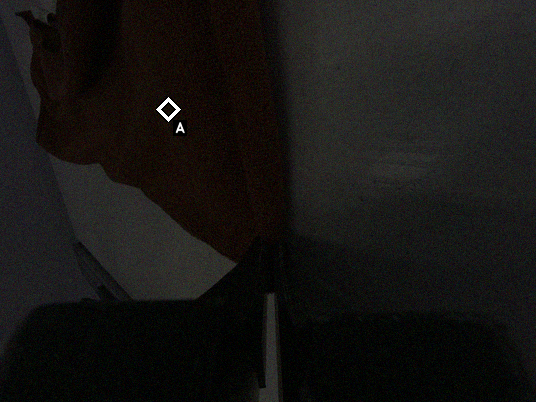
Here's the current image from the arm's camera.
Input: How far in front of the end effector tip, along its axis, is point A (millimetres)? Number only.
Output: 54
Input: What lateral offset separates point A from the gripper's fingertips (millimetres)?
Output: left by 49
